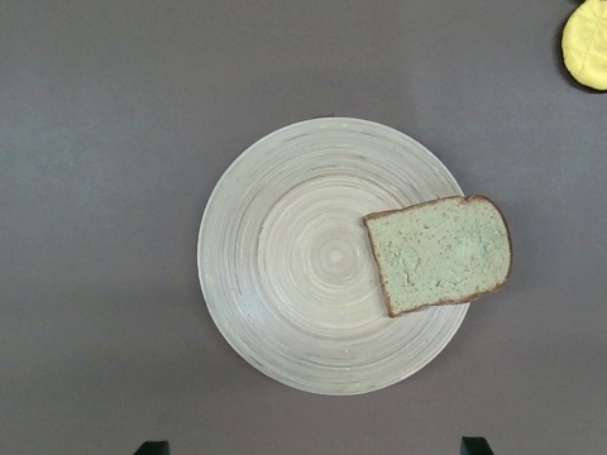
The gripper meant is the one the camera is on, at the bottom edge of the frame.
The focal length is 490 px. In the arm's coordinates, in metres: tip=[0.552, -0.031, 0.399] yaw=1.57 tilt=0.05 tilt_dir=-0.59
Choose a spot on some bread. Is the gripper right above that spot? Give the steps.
Bread: pixel (441, 250)
Going straight down, the gripper lands at: (350, 272)
Gap right in the picture ≈ 0.097 m
Gap up in the picture ≈ 0.028 m
Picture right, in the arm's axes = (cos(yaw), sin(yaw)) = (cos(1.57), sin(1.57)) = (0.001, 1.000)
Picture up, in the arm's axes = (-sin(yaw), cos(yaw)) = (-1.000, 0.001)
Move = gap right * picture right + gap up * picture up = 0.097 * (0.001, 1.000) + 0.028 * (-1.000, 0.001) = (-0.028, 0.097) m
Goal = tip + move = (0.552, -0.031) + (-0.028, 0.097) = (0.524, 0.066) m
Distance to move = sqrt((-0.028)^2 + 0.097^2) = 0.101 m
Lined up (within 0.02 m)? 0.101 >= 0.02, so no
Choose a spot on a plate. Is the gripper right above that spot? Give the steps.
Plate: pixel (287, 267)
Going straight down, the gripper lands at: (350, 272)
Gap right in the picture ≈ -0.070 m
Gap up in the picture ≈ 0.007 m
Picture right, in the arm's axes = (cos(yaw), sin(yaw)) = (cos(1.57), sin(1.57)) = (0.001, 1.000)
Picture up, in the arm's axes = (-sin(yaw), cos(yaw)) = (-1.000, 0.001)
Move = gap right * picture right + gap up * picture up = -0.070 * (0.001, 1.000) + 0.007 * (-1.000, 0.001) = (-0.007, -0.070) m
Goal = tip + move = (0.552, -0.031) + (-0.007, -0.070) = (0.545, -0.101) m
Distance to move = sqrt((-0.007)^2 + (-0.070)^2) = 0.070 m
Lined up (within 0.02 m)? 0.070 >= 0.02, so no
